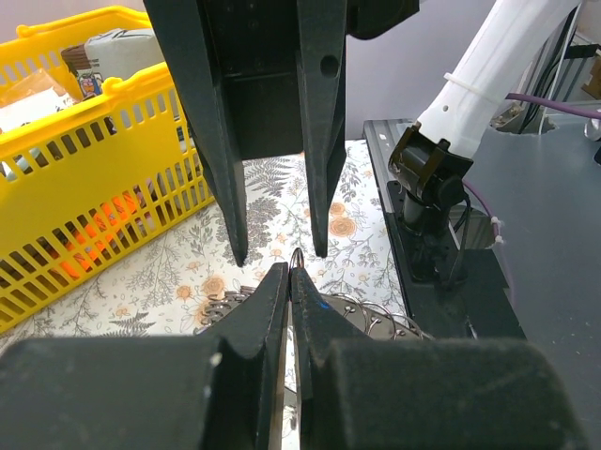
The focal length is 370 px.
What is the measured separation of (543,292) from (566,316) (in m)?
0.035

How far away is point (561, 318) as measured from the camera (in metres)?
0.419

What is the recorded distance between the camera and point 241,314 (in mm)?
92

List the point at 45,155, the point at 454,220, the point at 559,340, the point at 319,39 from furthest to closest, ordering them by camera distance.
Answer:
the point at 454,220 > the point at 559,340 > the point at 45,155 > the point at 319,39

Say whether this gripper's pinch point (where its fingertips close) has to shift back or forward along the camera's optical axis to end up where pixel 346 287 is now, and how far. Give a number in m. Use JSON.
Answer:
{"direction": "forward", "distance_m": 0.322}

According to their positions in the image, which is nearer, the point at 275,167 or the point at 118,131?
the point at 118,131

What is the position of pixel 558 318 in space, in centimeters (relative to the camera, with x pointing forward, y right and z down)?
(42.0, 30.6, 10.4)

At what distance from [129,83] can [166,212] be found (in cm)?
19.8

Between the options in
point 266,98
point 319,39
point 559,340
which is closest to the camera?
point 319,39

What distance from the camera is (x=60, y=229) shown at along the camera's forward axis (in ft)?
1.413

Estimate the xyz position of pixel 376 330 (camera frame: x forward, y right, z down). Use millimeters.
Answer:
(426, 96, 118)

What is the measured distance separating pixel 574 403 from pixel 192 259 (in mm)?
469

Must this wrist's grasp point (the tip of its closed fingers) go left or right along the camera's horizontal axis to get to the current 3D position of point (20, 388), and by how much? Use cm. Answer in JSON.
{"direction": "left", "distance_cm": 2.2}

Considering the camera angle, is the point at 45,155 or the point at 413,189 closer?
the point at 45,155

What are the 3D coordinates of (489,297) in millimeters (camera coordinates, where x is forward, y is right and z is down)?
(443, 238, 84)

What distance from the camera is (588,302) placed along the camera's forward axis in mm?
430

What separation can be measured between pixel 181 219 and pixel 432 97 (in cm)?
52.0

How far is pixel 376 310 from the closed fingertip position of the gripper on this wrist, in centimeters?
32.1

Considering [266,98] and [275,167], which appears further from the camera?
[275,167]

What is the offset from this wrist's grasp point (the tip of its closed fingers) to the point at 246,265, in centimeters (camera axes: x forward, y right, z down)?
(35.9, -6.3, 3.4)

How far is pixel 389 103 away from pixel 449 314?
445 millimetres

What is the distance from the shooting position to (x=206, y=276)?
50.2 centimetres

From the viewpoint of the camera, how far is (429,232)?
19.90 inches

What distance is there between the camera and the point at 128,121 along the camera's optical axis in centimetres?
42.5

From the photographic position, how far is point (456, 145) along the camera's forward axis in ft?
1.333

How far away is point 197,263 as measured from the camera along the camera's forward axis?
0.518m

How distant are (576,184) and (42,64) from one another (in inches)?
33.75
